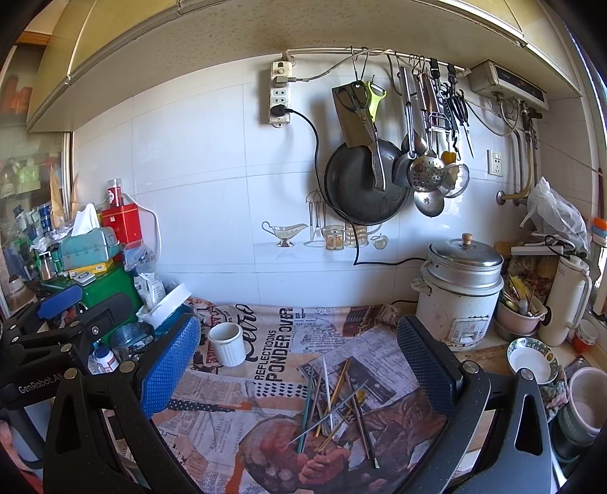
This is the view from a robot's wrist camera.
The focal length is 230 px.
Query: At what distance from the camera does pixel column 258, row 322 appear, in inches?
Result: 30 in
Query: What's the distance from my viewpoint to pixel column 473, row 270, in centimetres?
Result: 43 cm
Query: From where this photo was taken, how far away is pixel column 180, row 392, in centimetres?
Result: 45 cm
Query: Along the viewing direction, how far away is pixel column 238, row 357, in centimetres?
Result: 55 cm
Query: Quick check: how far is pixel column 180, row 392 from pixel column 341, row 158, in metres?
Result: 0.70 m
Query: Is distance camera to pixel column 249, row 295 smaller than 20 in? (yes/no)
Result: no
